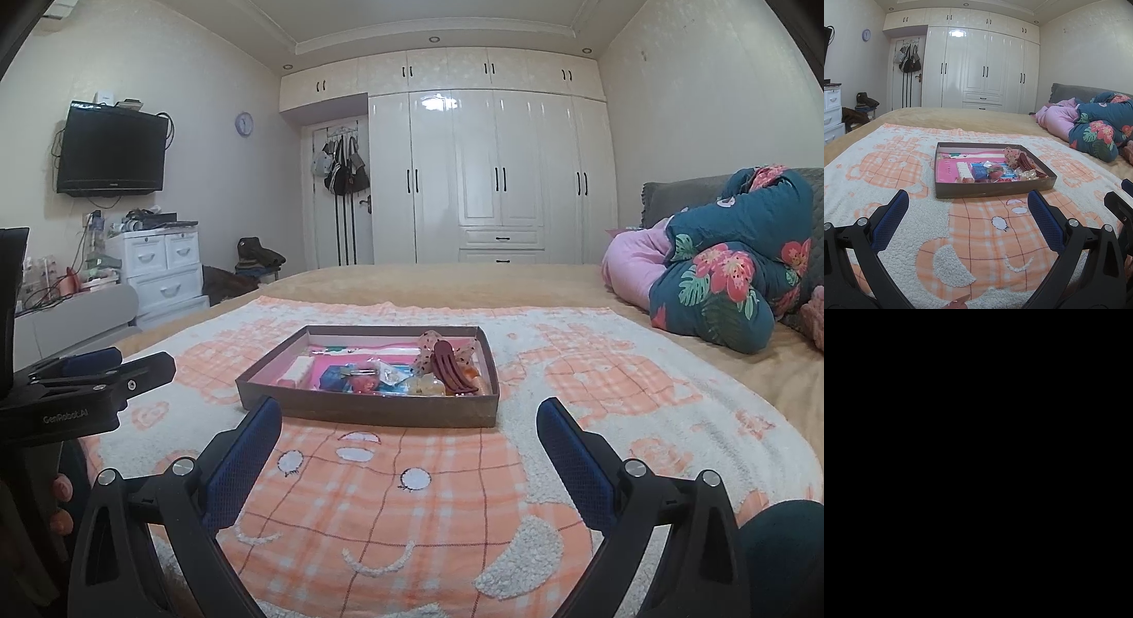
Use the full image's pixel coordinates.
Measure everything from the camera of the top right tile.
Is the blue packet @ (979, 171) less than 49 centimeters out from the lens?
Yes
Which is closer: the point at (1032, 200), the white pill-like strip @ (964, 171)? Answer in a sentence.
From the camera's viewpoint, the closer of the point at (1032, 200) and the white pill-like strip @ (964, 171) is the point at (1032, 200).
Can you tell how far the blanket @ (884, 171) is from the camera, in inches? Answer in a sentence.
The range from the camera to the blanket @ (884, 171) is 12.7 inches.
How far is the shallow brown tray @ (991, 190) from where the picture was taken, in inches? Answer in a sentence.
The shallow brown tray @ (991, 190) has a depth from the camera of 11.8 inches.
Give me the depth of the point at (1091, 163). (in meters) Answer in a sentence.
The estimated depth of the point at (1091, 163) from the camera is 0.527 meters.
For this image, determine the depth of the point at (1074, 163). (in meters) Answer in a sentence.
The point at (1074, 163) has a depth from the camera of 0.513 meters.
